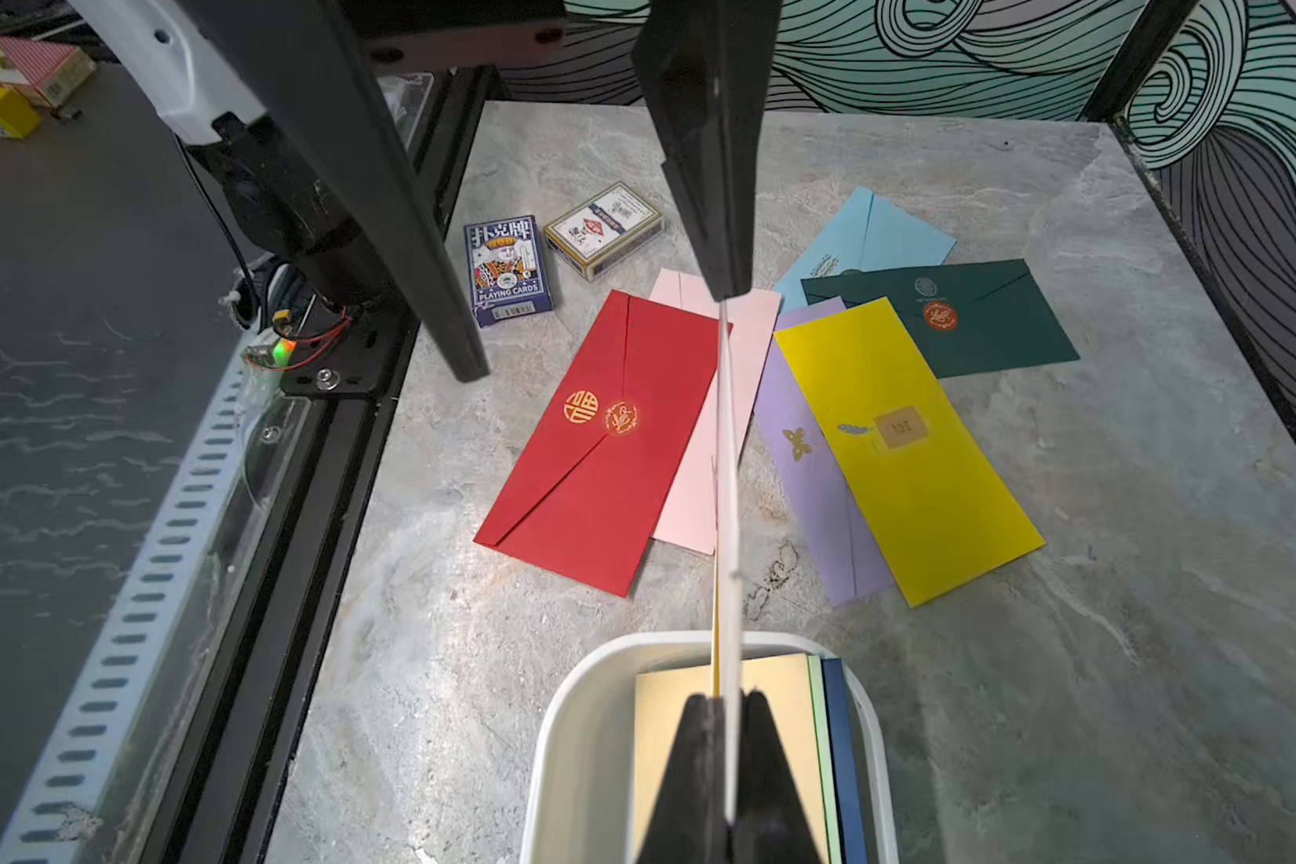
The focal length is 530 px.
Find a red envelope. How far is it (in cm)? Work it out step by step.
Location: (602, 441)
Endpoints: (550, 571), (657, 303)
Size in pixels = √((657 − 550)² + (571 − 303)²) = 289 px
True size ≈ 21.6 cm
Depth = focal length × true size / size in pixels = 530 × 21.6 / 289 = 39.6 cm
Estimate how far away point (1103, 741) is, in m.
0.31
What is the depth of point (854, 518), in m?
0.37
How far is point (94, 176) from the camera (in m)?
0.48
